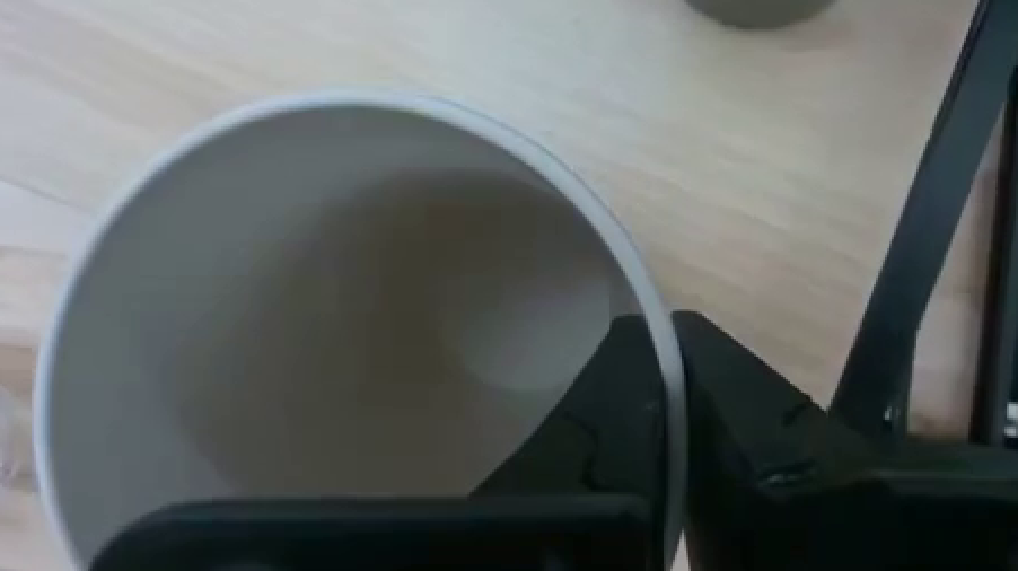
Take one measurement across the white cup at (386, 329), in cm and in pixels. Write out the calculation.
Real size ≈ 8.1 cm
Opposite edges: (49, 333), (670, 326)
Apparent size = √((670 - 49)² + (333 - 326)²) = 621 px
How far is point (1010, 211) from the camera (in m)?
0.332
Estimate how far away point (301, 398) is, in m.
0.141
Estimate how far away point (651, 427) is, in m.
0.071
